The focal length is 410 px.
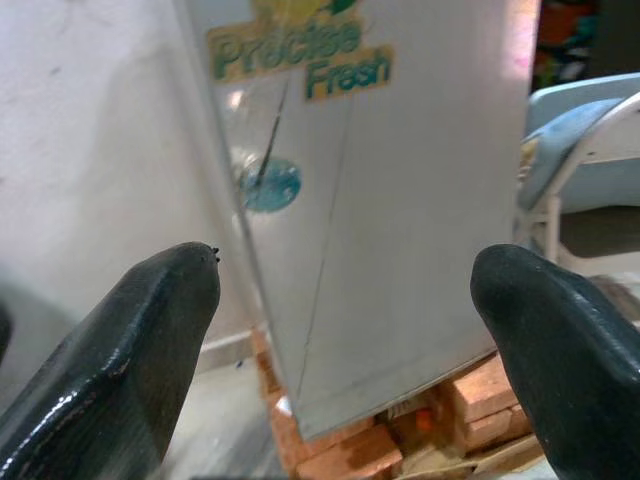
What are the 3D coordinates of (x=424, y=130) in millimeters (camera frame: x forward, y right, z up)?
(556, 138, 147)

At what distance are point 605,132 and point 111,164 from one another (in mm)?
945

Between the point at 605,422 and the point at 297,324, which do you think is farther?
the point at 297,324

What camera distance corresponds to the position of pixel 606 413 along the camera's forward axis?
61 millimetres

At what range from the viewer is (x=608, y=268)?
80.5 centimetres

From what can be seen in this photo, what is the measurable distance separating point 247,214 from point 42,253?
0.667 metres

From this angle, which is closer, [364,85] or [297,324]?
[364,85]

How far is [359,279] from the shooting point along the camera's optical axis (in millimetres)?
621

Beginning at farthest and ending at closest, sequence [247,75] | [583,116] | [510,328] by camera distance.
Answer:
[583,116]
[247,75]
[510,328]

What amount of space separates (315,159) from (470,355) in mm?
553

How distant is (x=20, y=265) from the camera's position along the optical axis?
90.5cm

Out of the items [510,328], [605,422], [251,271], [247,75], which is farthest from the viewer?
[251,271]

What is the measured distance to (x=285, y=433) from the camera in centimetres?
82.5

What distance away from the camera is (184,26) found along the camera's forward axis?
1.363 feet

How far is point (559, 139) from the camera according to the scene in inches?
28.82

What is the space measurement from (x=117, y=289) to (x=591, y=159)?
84.3cm

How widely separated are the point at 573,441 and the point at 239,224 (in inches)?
18.98

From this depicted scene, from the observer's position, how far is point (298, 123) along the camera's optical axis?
484 millimetres

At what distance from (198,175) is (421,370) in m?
0.641

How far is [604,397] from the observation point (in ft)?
0.198

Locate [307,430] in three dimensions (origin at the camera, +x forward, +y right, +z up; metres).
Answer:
(0.735, -0.028, -0.346)

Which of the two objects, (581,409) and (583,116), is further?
(583,116)

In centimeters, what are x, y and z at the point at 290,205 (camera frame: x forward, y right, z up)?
(52.5, -4.1, 4.3)
